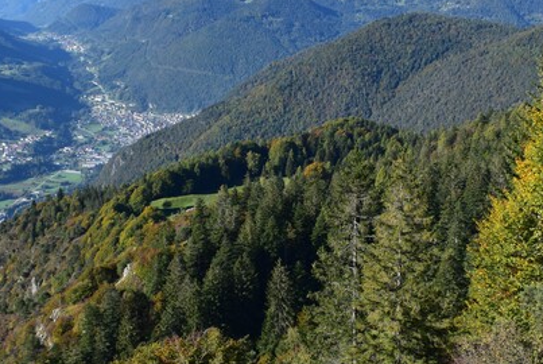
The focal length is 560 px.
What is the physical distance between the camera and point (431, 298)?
1248 inches

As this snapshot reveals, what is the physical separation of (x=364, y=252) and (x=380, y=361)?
12263 mm

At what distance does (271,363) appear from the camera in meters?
52.4

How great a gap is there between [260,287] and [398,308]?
4677 centimetres

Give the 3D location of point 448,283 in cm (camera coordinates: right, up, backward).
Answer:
(1700, -986, -5409)

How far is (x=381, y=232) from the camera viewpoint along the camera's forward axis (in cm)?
3319

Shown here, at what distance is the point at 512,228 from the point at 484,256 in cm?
410

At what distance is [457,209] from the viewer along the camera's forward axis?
227 feet

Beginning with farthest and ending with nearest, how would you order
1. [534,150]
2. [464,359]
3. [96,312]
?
1. [96,312]
2. [534,150]
3. [464,359]

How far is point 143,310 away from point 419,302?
165 feet

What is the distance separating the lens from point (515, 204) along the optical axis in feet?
101

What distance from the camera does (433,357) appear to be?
30968 mm

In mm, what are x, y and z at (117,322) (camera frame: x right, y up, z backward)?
(-19292, -17717, -69348)

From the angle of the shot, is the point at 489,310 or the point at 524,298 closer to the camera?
the point at 524,298

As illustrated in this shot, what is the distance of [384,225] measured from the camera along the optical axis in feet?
112

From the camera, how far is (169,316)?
220ft

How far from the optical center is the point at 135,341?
67.8m

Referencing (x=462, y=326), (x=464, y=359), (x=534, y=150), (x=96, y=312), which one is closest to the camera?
(x=464, y=359)

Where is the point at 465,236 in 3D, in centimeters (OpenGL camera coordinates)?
(2215, -630, -6431)

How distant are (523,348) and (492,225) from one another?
15.5 metres

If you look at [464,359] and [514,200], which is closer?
[464,359]

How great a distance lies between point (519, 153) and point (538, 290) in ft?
106

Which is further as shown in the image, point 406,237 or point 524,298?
point 406,237
